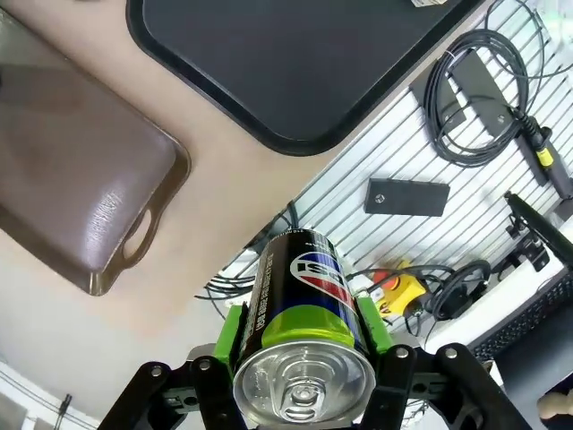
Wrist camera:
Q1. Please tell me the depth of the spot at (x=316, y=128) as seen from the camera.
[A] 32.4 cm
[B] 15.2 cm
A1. [A]

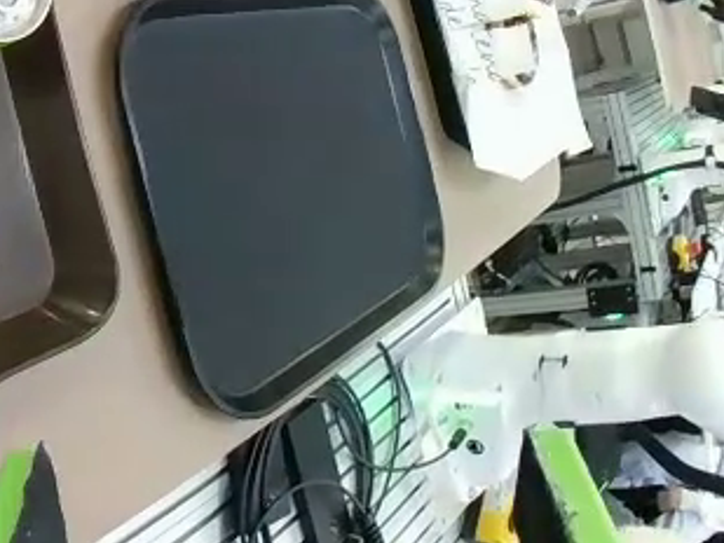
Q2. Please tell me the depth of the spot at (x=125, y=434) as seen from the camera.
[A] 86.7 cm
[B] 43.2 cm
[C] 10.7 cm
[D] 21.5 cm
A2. [B]

